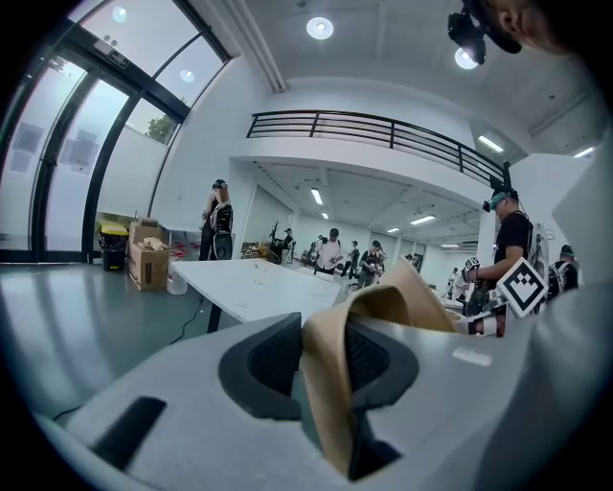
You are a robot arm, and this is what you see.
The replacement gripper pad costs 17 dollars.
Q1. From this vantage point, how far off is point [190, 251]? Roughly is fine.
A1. 1.9 m.

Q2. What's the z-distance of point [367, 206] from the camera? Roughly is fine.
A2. 4.6 m.

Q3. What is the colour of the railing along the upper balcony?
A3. The railing along the upper balcony is black.

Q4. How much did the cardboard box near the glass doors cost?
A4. The photo cannot show its cost.

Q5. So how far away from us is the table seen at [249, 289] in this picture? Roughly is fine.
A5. 0.6 m.

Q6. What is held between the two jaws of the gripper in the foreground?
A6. A curved strip of tan material is between the two jaws of the gripper.

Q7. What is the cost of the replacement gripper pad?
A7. The replacement gripper pad costs 17 dollars.

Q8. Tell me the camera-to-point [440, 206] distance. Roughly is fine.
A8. 2.9 m.

